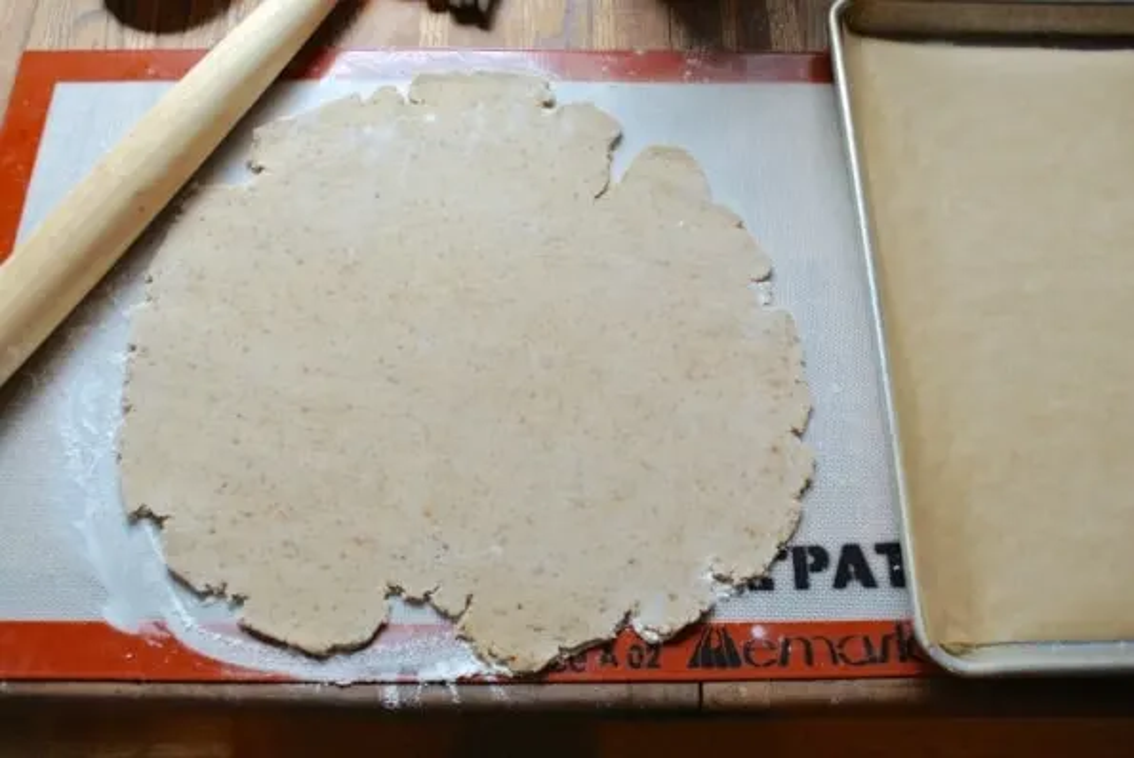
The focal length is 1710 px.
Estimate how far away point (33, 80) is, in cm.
82.7
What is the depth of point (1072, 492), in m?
0.722
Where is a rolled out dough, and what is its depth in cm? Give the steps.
Location: (464, 379)
Opposite edges: (132, 357), (807, 408)
Size in the image = sqrt((807 - 132)^2 + (408 - 357)^2) = 677 px
Actual size ≈ 29.5 cm
Depth = focal length * actual size / size in the image = 1710 * 29.5 / 677 = 74.5 cm
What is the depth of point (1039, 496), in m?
0.721
